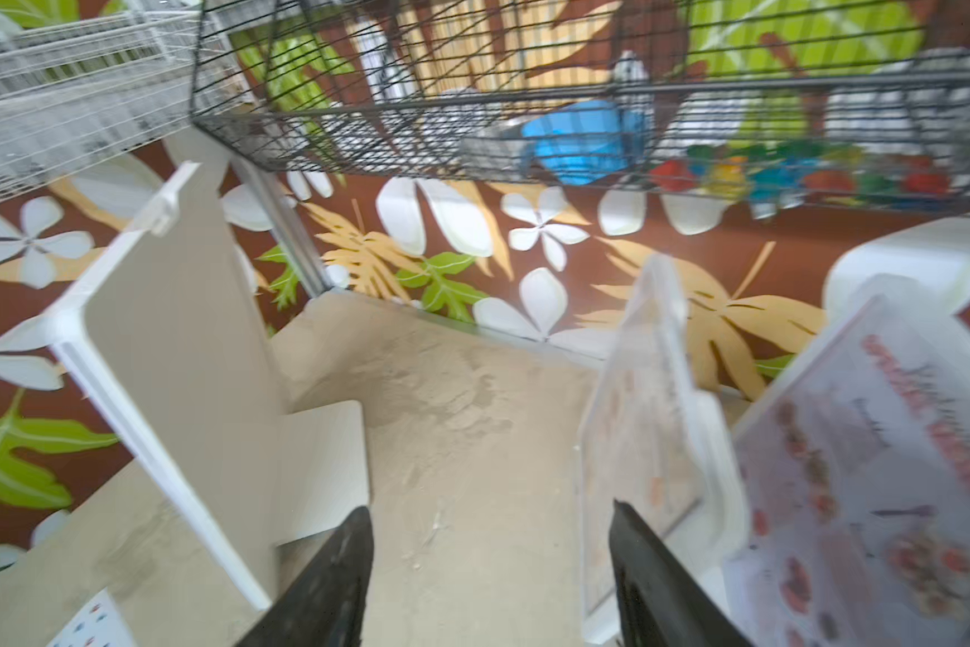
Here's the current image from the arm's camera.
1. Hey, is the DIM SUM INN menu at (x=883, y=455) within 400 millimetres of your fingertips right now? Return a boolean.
True
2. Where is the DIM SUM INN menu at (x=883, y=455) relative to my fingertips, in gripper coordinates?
193 millimetres right / 53 millimetres down / 74 millimetres forward
